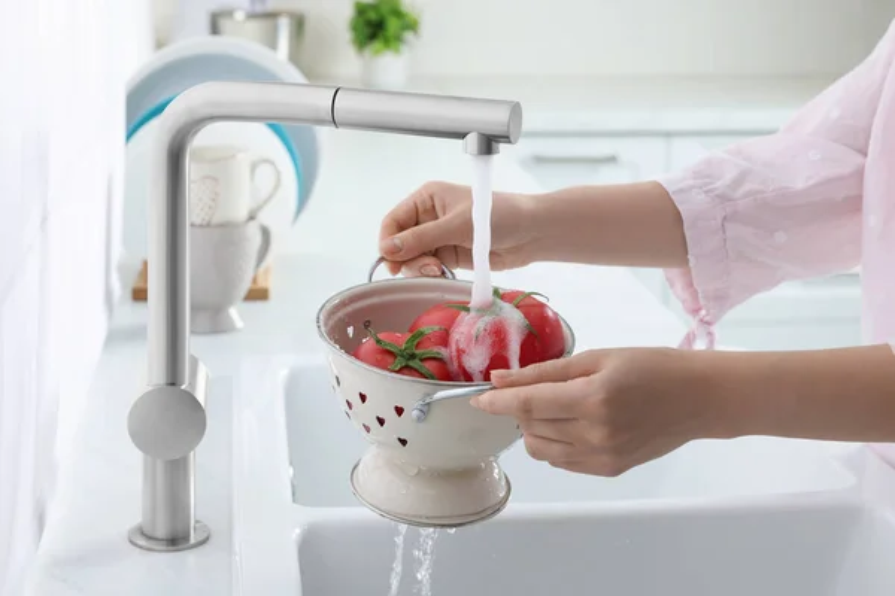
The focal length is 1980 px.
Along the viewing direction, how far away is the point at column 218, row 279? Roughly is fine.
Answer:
7 ft
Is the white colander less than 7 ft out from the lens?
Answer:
yes
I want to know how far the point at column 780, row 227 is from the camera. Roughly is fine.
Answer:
6 ft
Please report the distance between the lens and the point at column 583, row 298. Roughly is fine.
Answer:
8 ft
